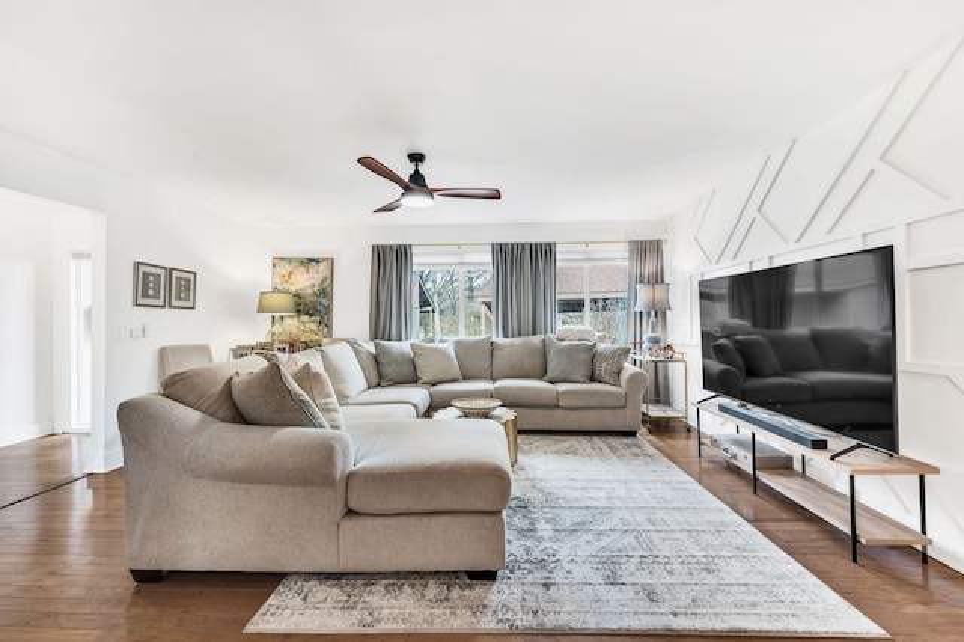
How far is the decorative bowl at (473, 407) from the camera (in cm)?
312.9
